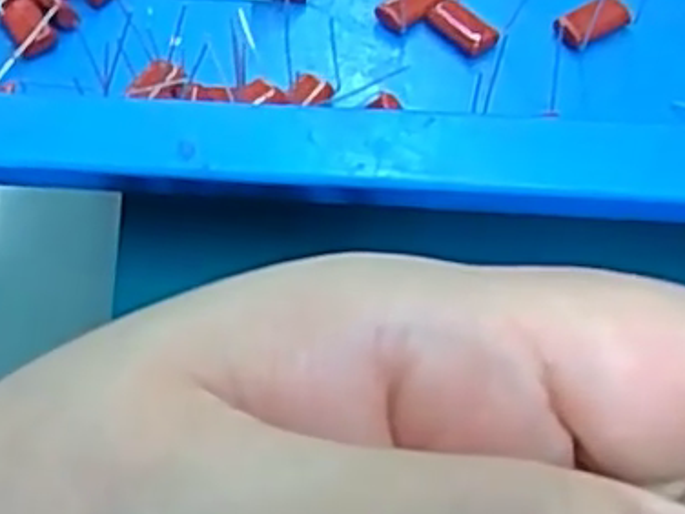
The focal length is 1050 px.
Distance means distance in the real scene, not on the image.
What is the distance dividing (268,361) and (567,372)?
0.031 meters

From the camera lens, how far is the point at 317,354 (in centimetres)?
11.1

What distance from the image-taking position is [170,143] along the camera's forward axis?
7.01 inches

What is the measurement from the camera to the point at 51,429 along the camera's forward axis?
105mm

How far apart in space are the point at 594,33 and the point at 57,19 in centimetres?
12.3

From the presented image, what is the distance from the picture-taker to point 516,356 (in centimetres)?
11.3

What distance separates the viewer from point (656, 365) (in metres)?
0.114

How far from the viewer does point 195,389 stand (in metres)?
0.107

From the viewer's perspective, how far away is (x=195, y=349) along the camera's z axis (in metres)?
0.109

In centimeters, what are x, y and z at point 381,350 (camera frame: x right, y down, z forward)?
(0.4, 1.0, 11.2)

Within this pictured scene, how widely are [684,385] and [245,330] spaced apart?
47 mm

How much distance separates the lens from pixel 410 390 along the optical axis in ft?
0.365

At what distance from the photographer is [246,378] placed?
0.109 m

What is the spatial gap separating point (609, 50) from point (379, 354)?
6.23 inches

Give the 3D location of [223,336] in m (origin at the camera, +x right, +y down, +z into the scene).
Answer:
(-0.013, 0.008, 0.109)

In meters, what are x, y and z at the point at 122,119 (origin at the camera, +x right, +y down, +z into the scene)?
(-0.038, -0.024, 0.181)
